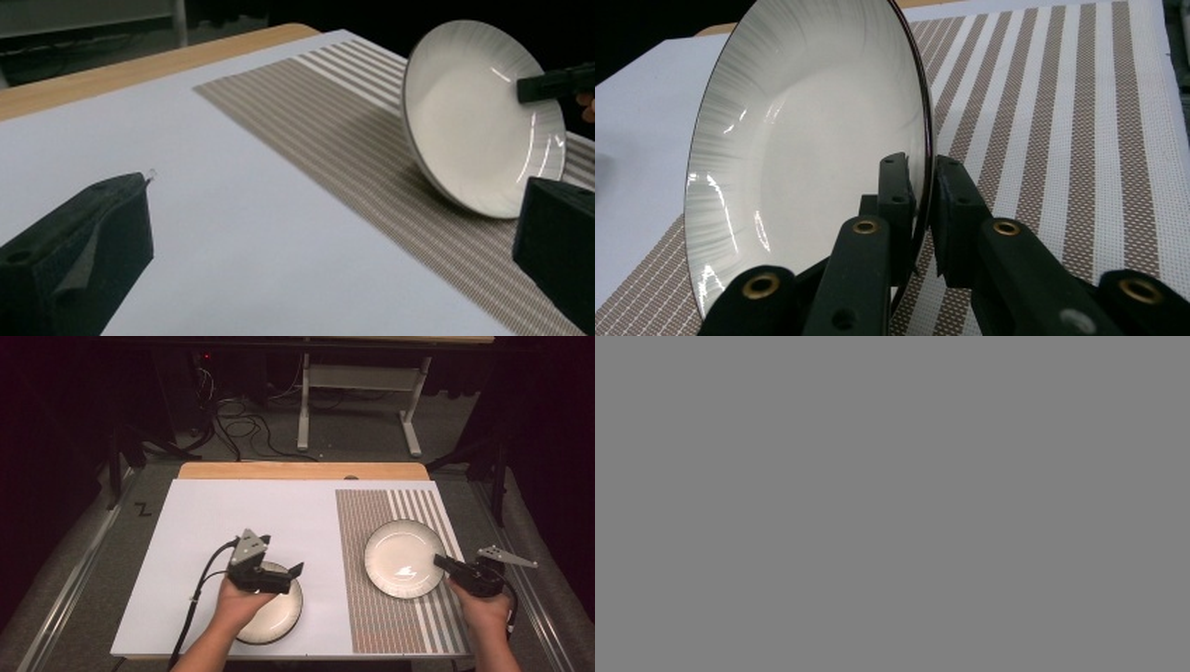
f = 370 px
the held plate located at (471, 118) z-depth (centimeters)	34.2
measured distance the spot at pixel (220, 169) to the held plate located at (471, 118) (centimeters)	23.3
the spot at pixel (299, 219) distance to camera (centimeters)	28.7
